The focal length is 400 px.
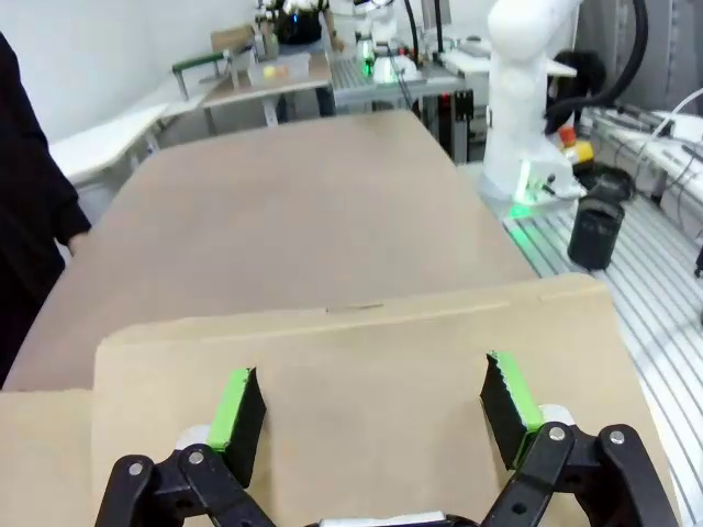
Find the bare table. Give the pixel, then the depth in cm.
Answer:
(275, 219), 50.3 cm

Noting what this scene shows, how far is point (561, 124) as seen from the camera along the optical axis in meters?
0.673

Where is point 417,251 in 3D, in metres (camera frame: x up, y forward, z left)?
(0.019, 0.420, -0.071)

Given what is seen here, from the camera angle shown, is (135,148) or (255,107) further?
(255,107)

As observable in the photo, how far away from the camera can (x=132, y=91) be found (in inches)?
88.57

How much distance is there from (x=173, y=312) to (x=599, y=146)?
3.183 ft

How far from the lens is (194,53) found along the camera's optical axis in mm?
2510

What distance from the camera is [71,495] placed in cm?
14.5

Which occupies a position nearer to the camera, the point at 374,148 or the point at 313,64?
the point at 374,148

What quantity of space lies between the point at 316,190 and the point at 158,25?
281.1 centimetres

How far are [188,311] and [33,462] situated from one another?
0.778 ft

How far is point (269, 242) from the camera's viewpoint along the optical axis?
463 millimetres

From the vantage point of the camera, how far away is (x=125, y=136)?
3.272ft

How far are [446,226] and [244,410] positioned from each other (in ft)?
1.222

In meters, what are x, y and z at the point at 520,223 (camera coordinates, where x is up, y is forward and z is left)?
(0.084, 0.684, -0.310)

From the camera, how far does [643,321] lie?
0.468 m

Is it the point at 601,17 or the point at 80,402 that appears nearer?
the point at 80,402

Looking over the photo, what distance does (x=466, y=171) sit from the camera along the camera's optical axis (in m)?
0.832
